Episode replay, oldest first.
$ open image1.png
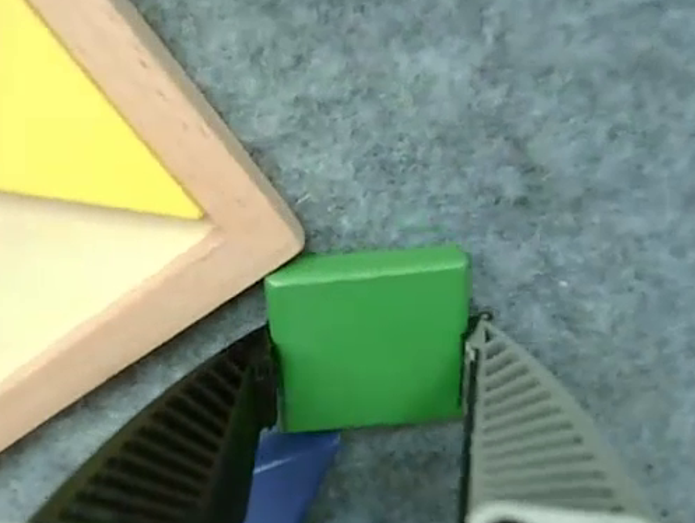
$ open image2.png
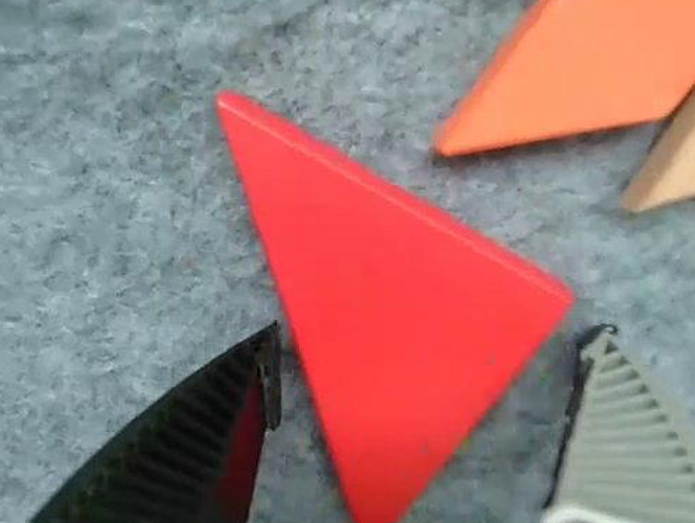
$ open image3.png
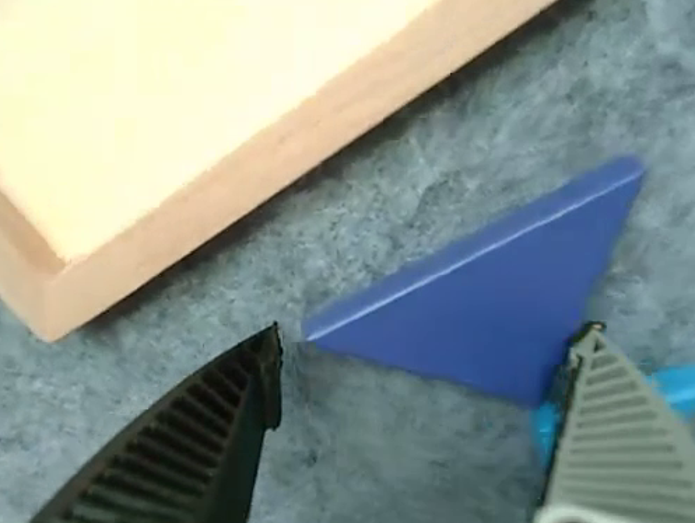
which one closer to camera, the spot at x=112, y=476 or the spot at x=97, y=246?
the spot at x=112, y=476
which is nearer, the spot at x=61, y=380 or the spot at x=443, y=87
the spot at x=443, y=87
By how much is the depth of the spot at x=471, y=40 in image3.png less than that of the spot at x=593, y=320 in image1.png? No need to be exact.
2cm
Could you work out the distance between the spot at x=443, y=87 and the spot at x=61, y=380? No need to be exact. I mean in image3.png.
10cm
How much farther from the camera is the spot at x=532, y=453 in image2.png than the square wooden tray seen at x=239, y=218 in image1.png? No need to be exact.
3cm
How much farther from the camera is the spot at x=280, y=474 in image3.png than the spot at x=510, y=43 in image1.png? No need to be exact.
4cm
